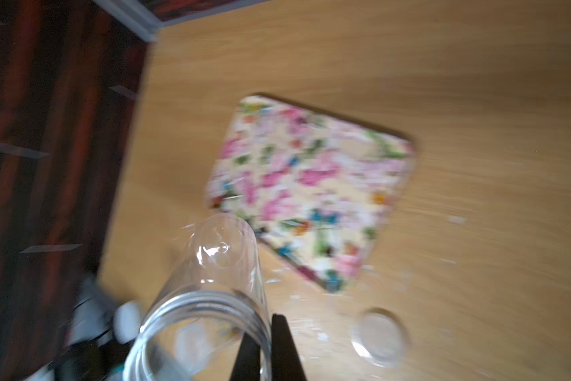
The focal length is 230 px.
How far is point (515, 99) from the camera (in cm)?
24.2
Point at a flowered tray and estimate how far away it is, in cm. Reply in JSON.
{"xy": [310, 173], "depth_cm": 35.1}
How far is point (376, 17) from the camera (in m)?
0.328
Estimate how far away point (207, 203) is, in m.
0.465
